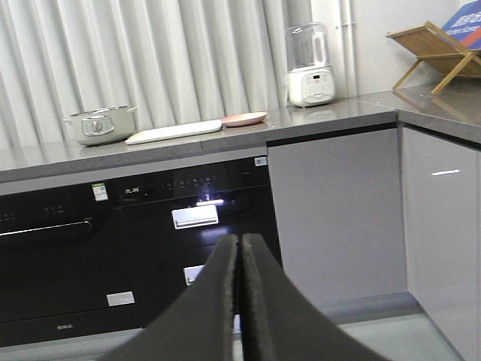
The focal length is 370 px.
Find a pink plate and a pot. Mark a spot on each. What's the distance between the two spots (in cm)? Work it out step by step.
Pink plate: at (248, 118), depth ≈ 145.7 cm
Pot: at (102, 125), depth ≈ 150.1 cm
Offset across the image ≈ 58.5 cm
Depth offset = 150.1 − 145.7 = 4.4 cm
Straight-line distance = √(offset across the image² + depth offset²) = √(58.5² + 4.4²) = 58.7 cm
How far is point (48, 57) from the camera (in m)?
1.838
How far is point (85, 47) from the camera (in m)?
1.849
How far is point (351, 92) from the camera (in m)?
1.888
